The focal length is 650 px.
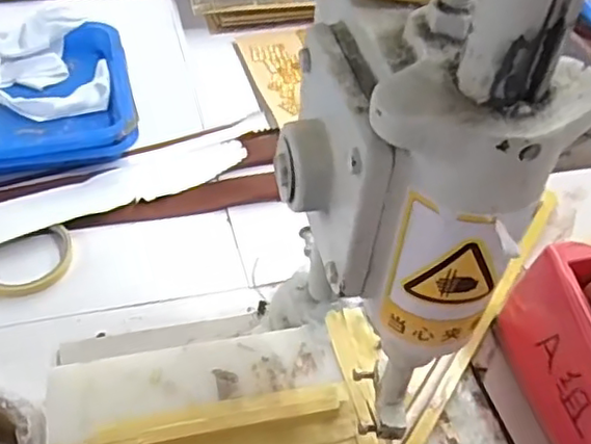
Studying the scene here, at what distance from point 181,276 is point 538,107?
16.31 inches

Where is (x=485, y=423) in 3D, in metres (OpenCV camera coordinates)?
(0.128, 0.137, 0.440)

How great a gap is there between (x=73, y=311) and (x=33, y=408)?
12.1 centimetres

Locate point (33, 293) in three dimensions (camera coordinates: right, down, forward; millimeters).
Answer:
(-230, 63, 558)

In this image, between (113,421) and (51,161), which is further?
(51,161)

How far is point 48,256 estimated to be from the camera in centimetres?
58.2

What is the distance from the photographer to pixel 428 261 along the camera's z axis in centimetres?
27.2

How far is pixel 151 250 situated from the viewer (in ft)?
1.970

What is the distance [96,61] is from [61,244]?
261 mm

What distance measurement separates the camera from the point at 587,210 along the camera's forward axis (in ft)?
2.151

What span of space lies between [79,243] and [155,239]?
0.228 ft

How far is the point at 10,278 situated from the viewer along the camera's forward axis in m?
0.562

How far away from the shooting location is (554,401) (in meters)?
0.421

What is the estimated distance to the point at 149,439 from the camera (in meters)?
0.408

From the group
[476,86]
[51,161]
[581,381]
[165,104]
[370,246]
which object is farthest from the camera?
[165,104]

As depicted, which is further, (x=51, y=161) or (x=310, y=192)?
(x=51, y=161)

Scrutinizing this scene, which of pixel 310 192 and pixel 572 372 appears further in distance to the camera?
pixel 572 372

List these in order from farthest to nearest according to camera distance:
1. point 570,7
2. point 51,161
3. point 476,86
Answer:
point 51,161
point 476,86
point 570,7

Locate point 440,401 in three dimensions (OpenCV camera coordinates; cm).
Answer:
(9.8, 12.2, 43.9)

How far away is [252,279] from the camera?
58.7 cm

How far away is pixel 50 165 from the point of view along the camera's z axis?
646 millimetres

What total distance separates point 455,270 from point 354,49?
0.104m

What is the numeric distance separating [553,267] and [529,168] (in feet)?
0.707
